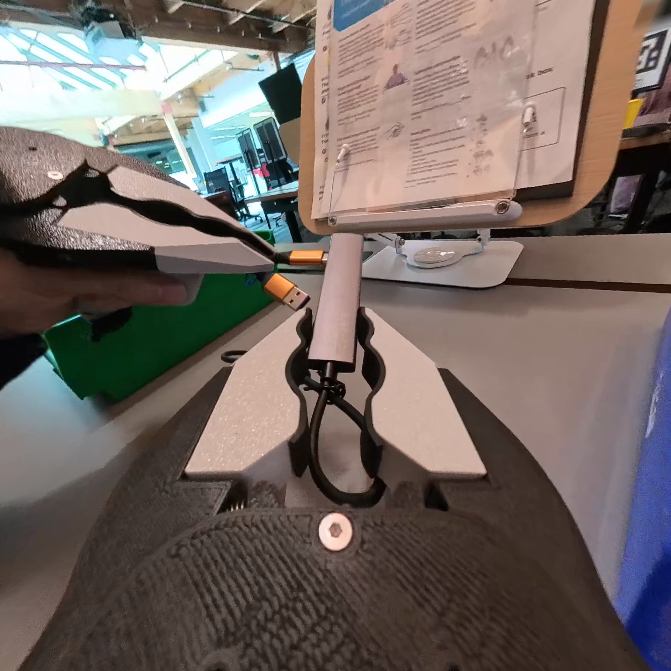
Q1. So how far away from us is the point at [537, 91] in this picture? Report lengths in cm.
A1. Roughly 25.5 cm

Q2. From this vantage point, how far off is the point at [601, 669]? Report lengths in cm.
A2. Roughly 3.7 cm

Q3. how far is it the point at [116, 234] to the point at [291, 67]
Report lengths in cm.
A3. Roughly 193.7 cm

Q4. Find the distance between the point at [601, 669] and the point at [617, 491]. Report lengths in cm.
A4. Roughly 16.8 cm

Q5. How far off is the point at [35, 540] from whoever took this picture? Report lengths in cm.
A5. Roughly 19.8 cm

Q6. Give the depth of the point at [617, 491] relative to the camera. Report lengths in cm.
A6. Roughly 15.1 cm

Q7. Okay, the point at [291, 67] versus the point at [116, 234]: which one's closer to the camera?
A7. The point at [116, 234]

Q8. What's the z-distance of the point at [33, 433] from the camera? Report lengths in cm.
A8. Roughly 29.9 cm

